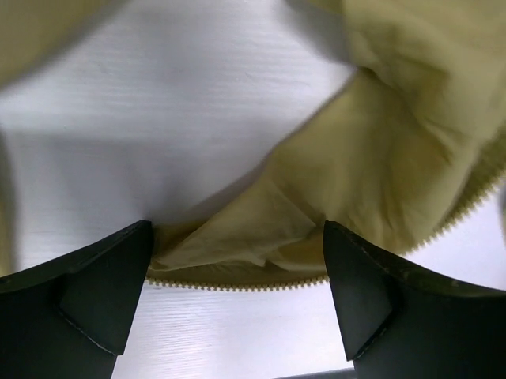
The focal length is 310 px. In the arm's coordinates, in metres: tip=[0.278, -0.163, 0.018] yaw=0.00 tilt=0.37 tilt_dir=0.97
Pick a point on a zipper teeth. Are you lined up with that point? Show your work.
Zipper teeth: at (475, 200)
Spot straight below the gripper: (235, 227)
Gap right in the image ≈ 0.118 m
Gap up in the image ≈ 0.008 m
Image right, in the arm's axes = (cos(yaw), sin(yaw)) = (cos(0.00), sin(0.00)) = (1.000, 0.000)
Image up, in the arm's axes = (-sin(yaw), cos(yaw)) = (0.000, 1.000)
Move = gap right × image right + gap up × image up = 0.118 × (1.000, 0.000) + 0.008 × (0.000, 1.000) = (0.118, 0.008) m
New position = tip + move = (0.278, -0.163) + (0.118, 0.008) = (0.396, -0.155) m
Distance to move = √(0.118² + 0.008²) = 0.118 m
Lined up (within 0.02 m)? 0.118 ≥ 0.02, so no
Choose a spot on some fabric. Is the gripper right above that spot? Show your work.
Fabric: at (401, 151)
Spot straight below the gripper: (235, 227)
Gap right in the image ≈ 0.075 m
Gap up in the image ≈ 0.036 m
Image right, in the arm's axes = (cos(yaw), sin(yaw)) = (cos(0.00), sin(0.00)) = (1.000, 0.000)
Image up, in the arm's axes = (-sin(yaw), cos(yaw)) = (0.000, 1.000)
Move = gap right × image right + gap up × image up = 0.075 × (1.000, 0.000) + 0.036 × (0.000, 1.000) = (0.075, 0.036) m
New position = tip + move = (0.278, -0.163) + (0.075, 0.036) = (0.353, -0.127) m
Distance to move = √(0.075² + 0.036²) = 0.083 m
Lined up (within 0.02 m)? 0.083 ≥ 0.02, so no
